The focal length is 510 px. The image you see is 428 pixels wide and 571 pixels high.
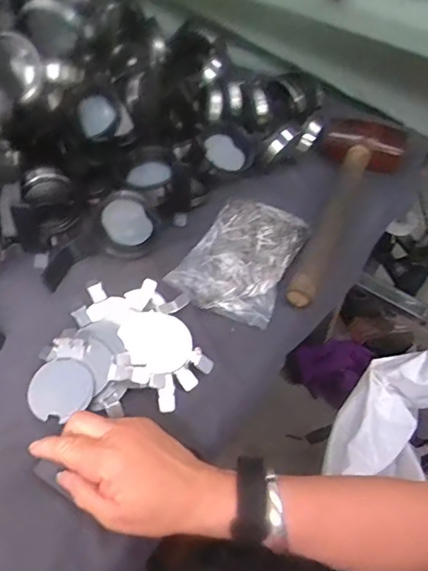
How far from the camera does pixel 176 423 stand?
0.44 m

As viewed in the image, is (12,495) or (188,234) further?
(188,234)

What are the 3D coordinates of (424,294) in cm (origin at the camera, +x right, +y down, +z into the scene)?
(49.0, 2.1, 120.0)

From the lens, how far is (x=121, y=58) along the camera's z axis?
64.6cm

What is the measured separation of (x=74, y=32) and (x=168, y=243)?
240 millimetres

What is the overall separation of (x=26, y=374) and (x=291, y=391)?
0.62 m

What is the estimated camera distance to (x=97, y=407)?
42.8cm

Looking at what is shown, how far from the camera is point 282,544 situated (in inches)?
14.24

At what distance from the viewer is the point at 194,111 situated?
651mm

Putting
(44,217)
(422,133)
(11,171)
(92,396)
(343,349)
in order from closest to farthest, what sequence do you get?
(92,396), (11,171), (44,217), (422,133), (343,349)

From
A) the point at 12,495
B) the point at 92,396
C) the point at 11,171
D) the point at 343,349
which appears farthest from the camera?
the point at 343,349

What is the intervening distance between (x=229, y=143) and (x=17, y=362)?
36.2 centimetres

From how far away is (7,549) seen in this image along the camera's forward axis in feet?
1.17

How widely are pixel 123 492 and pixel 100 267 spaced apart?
253 millimetres

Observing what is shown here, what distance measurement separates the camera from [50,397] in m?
0.43

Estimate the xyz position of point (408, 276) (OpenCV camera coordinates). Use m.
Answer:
(0.368, -0.016, 0.973)

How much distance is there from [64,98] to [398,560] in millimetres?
534

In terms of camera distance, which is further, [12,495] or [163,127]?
[163,127]

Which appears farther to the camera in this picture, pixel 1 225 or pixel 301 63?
pixel 301 63

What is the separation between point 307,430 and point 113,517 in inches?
25.36

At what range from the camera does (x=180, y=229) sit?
0.58m

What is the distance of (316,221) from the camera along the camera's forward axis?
619mm

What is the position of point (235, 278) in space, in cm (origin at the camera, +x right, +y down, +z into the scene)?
(2.2, -0.7, 52.2)
